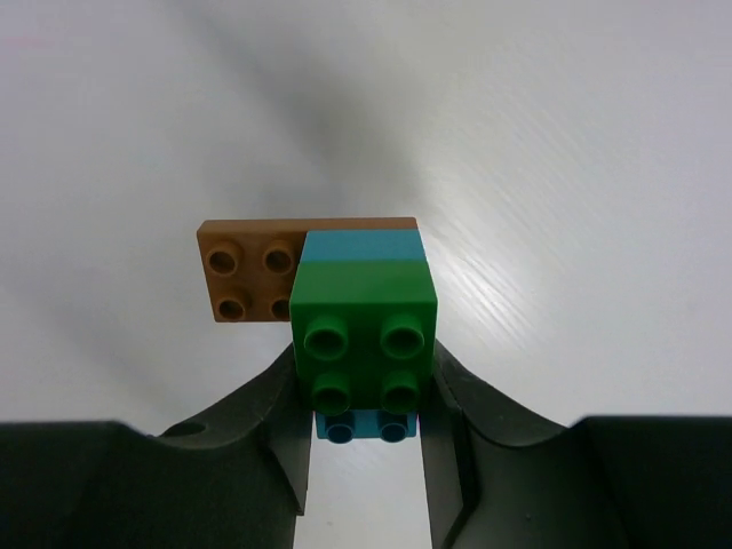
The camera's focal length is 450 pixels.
Tell me the distance from the viewpoint to the surface at (492, 127). Round it. Say it as you would aloud. twenty-one centimetres
Is the surface at (477, 361) in excess of 40 centimetres from the lens? (yes/no) no
Tell me the distance from the viewpoint to the surface at (98, 275). Round it. Say it as you would aloud. twenty-three centimetres
